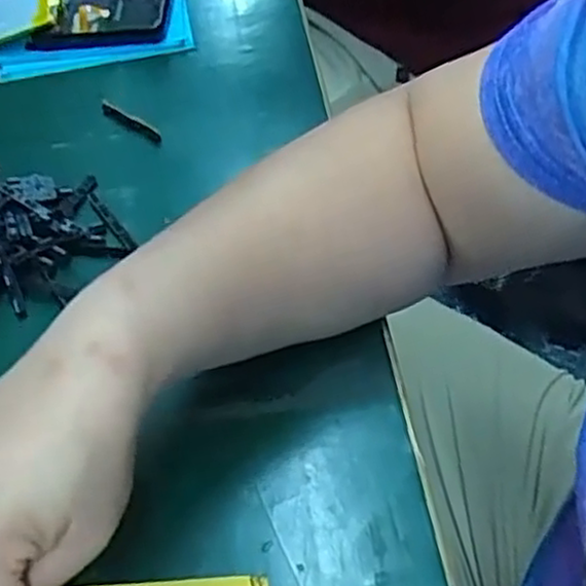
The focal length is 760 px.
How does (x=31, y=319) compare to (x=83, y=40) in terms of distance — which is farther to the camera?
(x=83, y=40)

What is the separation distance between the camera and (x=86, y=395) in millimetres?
265

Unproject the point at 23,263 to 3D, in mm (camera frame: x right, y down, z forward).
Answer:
(-155, -17, 432)

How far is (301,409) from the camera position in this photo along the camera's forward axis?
368 millimetres

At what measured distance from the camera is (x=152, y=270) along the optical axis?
28.9 centimetres

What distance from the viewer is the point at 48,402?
0.26 metres

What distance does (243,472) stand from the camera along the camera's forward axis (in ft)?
1.13

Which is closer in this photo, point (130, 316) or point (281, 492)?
point (130, 316)

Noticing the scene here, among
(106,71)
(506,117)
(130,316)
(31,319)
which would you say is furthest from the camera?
(106,71)

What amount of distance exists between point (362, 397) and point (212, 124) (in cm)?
35.7

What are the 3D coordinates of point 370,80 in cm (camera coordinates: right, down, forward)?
(9.0, -24.6, 91.7)

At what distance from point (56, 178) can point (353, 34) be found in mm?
532

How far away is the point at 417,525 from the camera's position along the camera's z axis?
32.0 centimetres

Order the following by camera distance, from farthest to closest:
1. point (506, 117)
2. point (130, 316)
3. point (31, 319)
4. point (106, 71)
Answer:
point (106, 71)
point (31, 319)
point (506, 117)
point (130, 316)

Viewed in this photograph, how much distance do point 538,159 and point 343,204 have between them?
83 millimetres

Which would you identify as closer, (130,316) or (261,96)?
(130,316)

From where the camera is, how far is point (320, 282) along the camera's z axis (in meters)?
0.35

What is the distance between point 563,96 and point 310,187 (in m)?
0.11

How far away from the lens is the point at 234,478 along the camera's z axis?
34.3 cm

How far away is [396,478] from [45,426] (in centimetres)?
15.8

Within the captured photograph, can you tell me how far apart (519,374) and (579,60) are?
1.243 feet

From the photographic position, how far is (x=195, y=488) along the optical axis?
0.34 m

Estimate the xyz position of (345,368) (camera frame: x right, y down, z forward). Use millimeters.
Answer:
(26, 38, 379)
